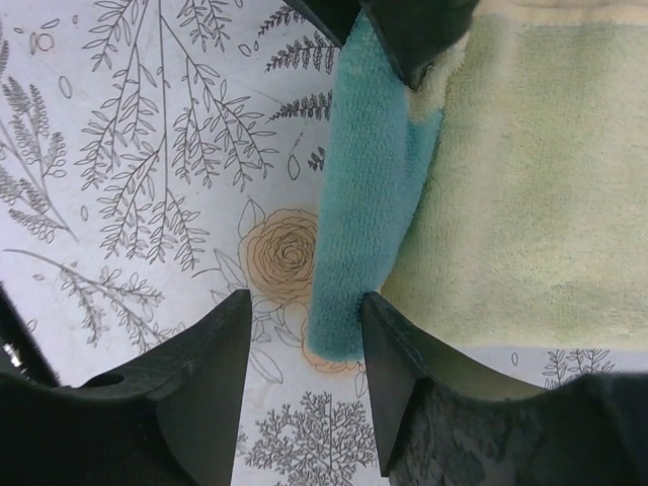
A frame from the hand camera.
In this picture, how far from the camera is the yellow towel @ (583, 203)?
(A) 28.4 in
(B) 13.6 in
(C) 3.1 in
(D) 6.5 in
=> D
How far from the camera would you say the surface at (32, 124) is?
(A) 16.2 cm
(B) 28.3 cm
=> A
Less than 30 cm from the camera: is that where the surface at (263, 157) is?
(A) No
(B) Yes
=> B
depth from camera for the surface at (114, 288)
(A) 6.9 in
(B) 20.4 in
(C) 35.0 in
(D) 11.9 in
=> A
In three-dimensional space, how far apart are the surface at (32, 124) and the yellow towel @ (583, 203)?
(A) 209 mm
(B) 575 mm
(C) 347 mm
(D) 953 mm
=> A
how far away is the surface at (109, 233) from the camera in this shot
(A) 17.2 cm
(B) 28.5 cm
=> A
